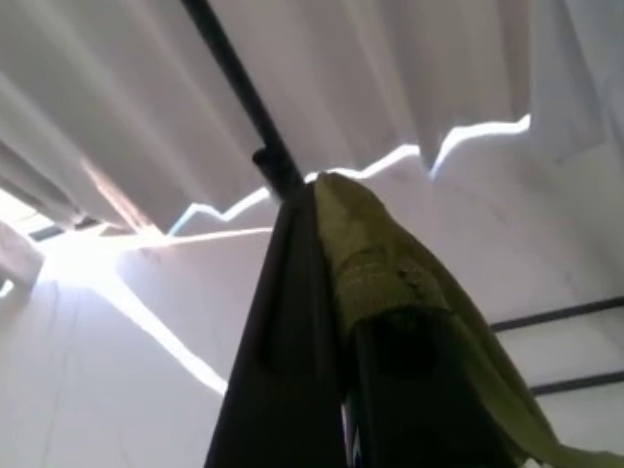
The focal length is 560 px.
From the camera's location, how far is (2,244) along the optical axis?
166.8 centimetres

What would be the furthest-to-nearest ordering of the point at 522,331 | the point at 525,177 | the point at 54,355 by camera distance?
1. the point at 54,355
2. the point at 525,177
3. the point at 522,331

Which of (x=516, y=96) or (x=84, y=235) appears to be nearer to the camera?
(x=516, y=96)

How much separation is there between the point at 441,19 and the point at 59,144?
981 millimetres

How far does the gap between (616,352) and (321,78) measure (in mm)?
840

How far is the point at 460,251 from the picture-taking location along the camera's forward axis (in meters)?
1.33

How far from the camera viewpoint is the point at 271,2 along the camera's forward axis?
114.5cm

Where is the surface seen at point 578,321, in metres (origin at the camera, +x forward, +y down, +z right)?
(1.146, 0.174, 0.530)

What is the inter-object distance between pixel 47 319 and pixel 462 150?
1.31m

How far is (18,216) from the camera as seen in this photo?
169.6cm

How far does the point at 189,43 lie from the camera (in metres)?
1.18

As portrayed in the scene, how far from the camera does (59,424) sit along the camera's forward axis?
4.746ft

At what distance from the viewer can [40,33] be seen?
1.14 metres

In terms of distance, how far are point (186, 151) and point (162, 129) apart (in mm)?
98

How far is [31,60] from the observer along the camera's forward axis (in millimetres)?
1185

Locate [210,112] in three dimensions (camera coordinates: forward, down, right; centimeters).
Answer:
(133.2, -29.6, -24.8)

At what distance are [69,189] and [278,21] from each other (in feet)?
2.69

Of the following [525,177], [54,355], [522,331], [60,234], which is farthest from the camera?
[60,234]

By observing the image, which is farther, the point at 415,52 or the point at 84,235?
the point at 84,235

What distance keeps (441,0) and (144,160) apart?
0.84 metres

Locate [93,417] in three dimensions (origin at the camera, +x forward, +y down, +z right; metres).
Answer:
(1.421, 0.477, -0.567)

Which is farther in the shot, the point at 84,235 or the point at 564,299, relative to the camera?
the point at 84,235

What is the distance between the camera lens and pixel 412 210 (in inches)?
56.54
